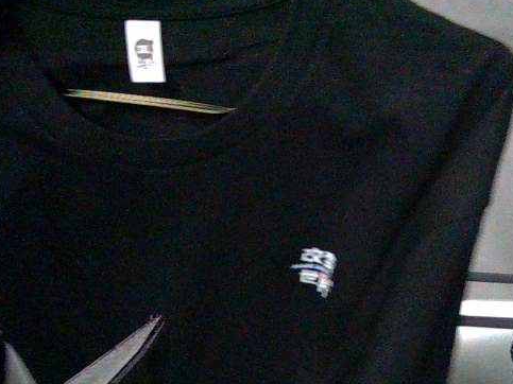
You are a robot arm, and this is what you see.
Question: What is the separation between the fingertips and the thin bronze-toned bar at <151, 101>?
Answer: about 18.4cm

Question: Along the approach direction, how far must the gripper still advance to reach the white neck label at <144, 50>?
Answer: about 16.1cm

Question: how far left or right do the fingers have to go to be in line with the white neck label at <144, 50>
Answer: left 8.9cm

Question: Robot, how far up or down in your own frame do you need to shift to line up with the white neck label at <144, 50>?
Answer: up 5.0cm

